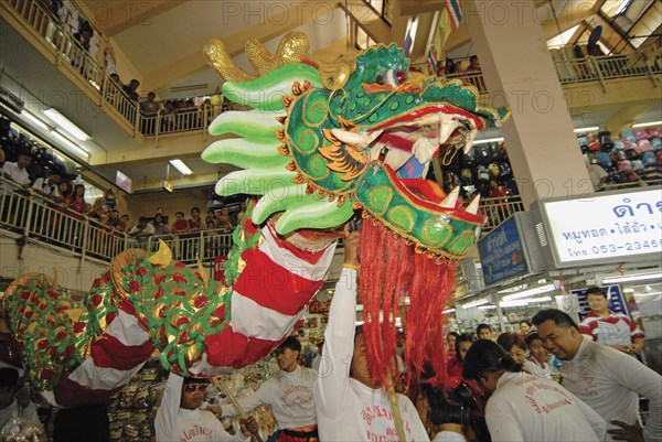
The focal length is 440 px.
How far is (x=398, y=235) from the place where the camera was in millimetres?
965

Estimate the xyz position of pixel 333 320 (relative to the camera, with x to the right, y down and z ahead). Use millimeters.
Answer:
(8, 285, 1249)

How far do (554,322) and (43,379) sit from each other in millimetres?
2532

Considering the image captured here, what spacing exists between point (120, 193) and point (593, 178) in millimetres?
10135

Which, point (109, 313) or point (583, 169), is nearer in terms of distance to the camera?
point (109, 313)

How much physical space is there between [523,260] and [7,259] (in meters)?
5.02

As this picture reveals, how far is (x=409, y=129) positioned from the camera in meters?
1.08

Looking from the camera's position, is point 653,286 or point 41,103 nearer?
point 653,286

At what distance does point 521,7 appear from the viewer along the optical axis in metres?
4.53

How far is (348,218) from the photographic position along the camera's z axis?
1.05m

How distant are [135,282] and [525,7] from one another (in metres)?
4.70

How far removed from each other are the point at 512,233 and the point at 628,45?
1181cm

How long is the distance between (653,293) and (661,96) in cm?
668

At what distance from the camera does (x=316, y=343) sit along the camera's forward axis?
26.1ft

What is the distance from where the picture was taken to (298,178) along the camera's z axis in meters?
1.09

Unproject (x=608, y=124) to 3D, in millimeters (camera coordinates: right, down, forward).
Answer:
(6557, -2294, 10281)

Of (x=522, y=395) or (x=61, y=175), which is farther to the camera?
(x=61, y=175)

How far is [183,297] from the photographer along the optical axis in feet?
4.70

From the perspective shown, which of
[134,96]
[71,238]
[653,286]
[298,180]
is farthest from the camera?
[134,96]

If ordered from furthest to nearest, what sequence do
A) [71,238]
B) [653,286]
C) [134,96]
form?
[134,96], [71,238], [653,286]

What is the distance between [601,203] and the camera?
3039mm

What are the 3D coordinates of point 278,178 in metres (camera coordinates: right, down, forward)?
(-0.13, -0.11, 1.11)

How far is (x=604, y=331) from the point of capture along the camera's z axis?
3.49m
